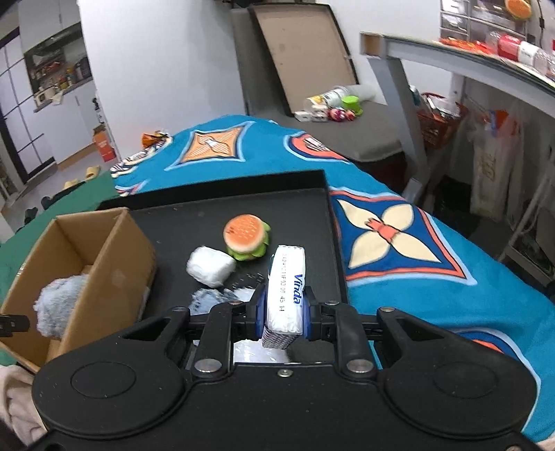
**Of the white Vinda tissue pack and the soft orange-and-green burger toy, which one is farther from the camera?**
soft orange-and-green burger toy

**Which one is more in the foreground, the shallow black tray or the bright blue patterned blanket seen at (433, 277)?**
bright blue patterned blanket

**What gripper opening do I need for the soft orange-and-green burger toy in cm? Digits only.**
5.3

**need distance the soft orange-and-green burger toy seen at (247, 237) to the shallow black tray seen at (242, 180)
[cm] Digits only.**
11.8

